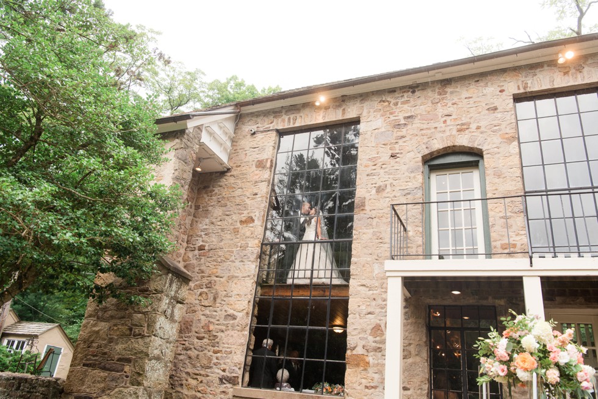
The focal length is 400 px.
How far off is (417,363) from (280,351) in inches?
123

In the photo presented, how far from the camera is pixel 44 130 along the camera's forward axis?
4.81m

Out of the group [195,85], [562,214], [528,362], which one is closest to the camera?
[528,362]

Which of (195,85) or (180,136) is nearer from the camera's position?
(180,136)

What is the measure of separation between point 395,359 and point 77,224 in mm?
4054

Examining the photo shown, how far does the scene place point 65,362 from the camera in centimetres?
2128

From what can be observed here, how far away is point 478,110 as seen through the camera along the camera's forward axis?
269 inches

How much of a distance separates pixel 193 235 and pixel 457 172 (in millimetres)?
5197

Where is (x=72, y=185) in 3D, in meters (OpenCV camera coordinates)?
(-2.73, -0.17, 4.80)

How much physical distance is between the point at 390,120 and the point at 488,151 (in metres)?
1.84

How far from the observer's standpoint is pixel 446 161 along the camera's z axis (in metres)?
6.78

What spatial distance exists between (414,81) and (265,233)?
4.03 metres

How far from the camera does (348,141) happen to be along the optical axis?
7801 millimetres

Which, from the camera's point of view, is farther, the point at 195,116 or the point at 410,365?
the point at 195,116

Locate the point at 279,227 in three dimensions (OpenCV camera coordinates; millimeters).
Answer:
(-382, 535, 7656)

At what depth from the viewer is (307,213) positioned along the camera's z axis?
7523 mm

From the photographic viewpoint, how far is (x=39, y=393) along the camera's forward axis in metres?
5.52

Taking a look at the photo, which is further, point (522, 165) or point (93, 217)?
point (522, 165)

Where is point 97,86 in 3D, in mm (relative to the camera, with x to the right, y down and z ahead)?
(-2533, -1418, 5004)

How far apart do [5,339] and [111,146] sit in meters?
18.6

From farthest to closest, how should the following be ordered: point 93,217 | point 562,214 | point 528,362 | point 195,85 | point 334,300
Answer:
1. point 195,85
2. point 334,300
3. point 562,214
4. point 93,217
5. point 528,362

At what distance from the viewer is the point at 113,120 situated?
199 inches

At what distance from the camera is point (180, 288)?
20.8ft
